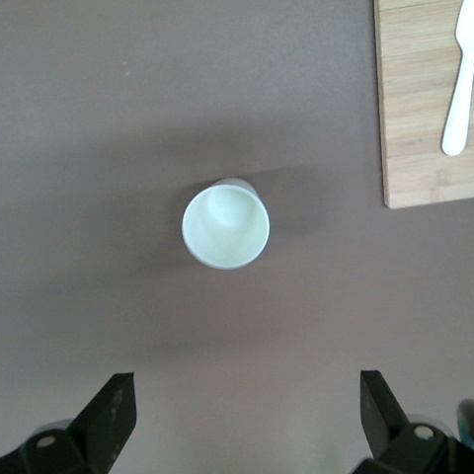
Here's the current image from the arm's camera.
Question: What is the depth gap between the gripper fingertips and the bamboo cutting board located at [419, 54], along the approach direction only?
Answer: About 0.212 m along the axis.

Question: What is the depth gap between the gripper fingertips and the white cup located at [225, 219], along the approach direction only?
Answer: About 0.252 m along the axis.

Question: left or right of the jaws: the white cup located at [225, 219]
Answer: Left!

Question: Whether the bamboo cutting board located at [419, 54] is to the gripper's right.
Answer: yes

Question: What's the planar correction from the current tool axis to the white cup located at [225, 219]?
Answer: The sideways and vertical offset from the gripper's axis to the white cup located at [225, 219] is 0.037 m to the left and 0.051 m up.

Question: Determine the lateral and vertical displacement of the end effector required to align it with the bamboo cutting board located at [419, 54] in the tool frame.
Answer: The gripper should go 0.149 m to the right and 0.207 m up.

